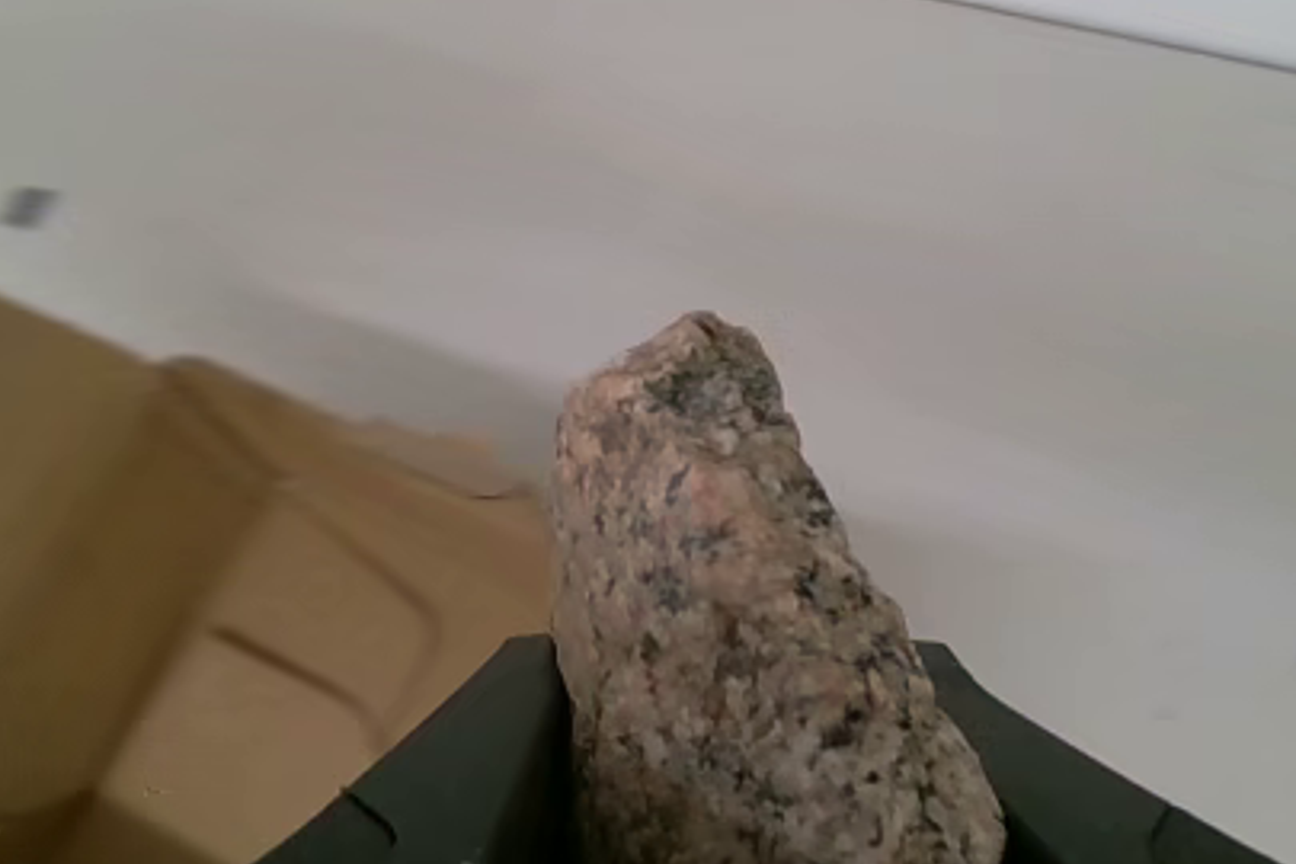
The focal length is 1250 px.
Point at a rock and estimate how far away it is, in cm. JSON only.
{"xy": [785, 814], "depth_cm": 7.5}
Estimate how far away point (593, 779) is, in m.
0.087
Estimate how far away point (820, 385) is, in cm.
49.6
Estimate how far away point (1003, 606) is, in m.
0.451
